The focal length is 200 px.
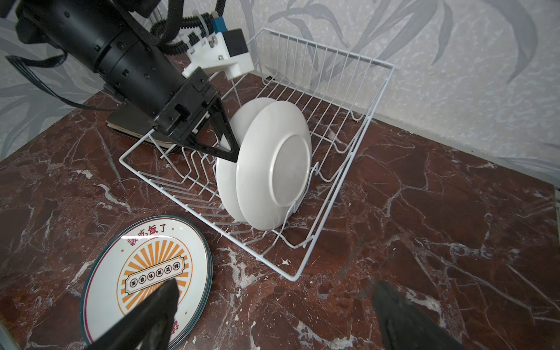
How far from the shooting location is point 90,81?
2.020 feet

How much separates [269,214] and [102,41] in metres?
0.250

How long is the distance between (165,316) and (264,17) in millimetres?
614

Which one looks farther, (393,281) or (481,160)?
(481,160)

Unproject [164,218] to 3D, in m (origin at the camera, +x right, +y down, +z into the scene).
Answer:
(-0.199, 0.073, 0.365)

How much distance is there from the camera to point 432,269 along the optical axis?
1.105ft

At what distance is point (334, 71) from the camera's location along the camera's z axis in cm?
51.5

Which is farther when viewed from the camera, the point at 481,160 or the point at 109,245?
the point at 481,160

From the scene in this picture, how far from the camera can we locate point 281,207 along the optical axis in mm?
311

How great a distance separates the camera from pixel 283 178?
0.969 feet

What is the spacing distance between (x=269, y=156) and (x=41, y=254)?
476mm

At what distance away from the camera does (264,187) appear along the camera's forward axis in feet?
0.892

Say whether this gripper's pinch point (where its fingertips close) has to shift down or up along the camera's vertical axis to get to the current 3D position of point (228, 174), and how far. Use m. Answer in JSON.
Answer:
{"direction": "up", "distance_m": 0.053}

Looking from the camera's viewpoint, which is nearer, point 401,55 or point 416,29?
point 416,29

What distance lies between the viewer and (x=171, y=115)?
189mm

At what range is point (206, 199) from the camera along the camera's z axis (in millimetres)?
413

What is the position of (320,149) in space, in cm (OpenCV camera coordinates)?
(11.1, -5.9, 46.3)

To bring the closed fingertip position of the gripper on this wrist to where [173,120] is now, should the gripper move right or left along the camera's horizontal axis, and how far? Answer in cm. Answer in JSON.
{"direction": "left", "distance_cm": 9.4}

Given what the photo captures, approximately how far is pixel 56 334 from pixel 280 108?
0.483 metres

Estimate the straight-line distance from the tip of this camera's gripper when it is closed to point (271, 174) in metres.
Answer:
0.185

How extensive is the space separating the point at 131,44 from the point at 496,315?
0.579 m

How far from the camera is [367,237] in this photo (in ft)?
1.200

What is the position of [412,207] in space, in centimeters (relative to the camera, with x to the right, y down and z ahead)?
(27.6, 5.7, 38.9)

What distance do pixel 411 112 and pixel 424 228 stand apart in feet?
0.905

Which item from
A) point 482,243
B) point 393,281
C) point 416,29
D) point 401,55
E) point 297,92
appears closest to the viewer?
point 393,281

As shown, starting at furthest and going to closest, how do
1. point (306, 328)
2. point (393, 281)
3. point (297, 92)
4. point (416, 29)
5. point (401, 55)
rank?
point (297, 92)
point (401, 55)
point (416, 29)
point (393, 281)
point (306, 328)

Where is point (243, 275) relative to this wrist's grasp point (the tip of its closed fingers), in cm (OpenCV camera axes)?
(-5.0, 11.0, 24.9)
